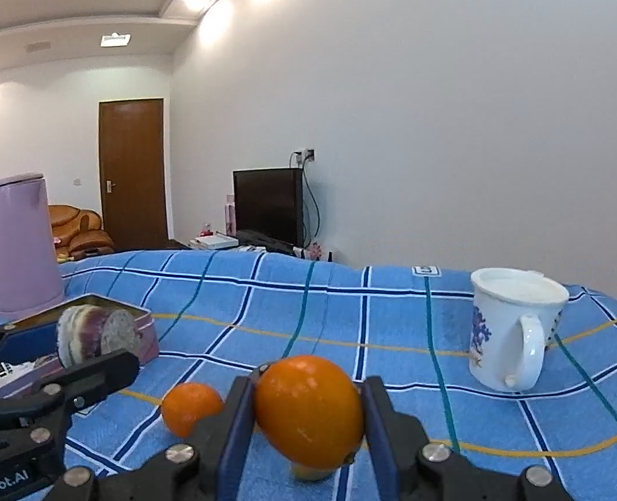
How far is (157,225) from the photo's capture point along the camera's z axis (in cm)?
442.3

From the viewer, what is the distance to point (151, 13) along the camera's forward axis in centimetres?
296.3

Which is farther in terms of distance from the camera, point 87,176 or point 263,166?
point 87,176

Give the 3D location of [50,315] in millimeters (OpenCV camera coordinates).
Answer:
(-322, 69, 348)

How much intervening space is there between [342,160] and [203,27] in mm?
2684

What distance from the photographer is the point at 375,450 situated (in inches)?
3.25

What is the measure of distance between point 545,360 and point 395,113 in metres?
1.412

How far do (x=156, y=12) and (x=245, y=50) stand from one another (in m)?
1.664

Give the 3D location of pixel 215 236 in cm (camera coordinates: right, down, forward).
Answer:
(-71.3, -11.7, 265.1)

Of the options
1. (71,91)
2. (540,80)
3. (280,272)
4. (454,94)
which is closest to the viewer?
(280,272)

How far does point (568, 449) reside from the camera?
18.0cm

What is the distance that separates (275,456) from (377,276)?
276 mm

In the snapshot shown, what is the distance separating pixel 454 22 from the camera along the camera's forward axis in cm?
114.7

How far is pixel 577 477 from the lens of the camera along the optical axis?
0.496ft

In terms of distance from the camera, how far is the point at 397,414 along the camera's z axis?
89 millimetres

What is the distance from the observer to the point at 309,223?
206.7cm

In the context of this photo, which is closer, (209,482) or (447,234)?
(209,482)

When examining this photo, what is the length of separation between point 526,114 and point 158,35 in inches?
162.97

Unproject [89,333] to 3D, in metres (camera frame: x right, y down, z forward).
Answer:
(-0.100, 0.035, 0.135)

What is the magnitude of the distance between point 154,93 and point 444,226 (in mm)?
4298

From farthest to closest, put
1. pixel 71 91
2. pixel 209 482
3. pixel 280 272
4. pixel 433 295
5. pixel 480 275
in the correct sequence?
pixel 71 91
pixel 280 272
pixel 433 295
pixel 480 275
pixel 209 482

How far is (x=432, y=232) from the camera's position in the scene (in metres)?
1.423
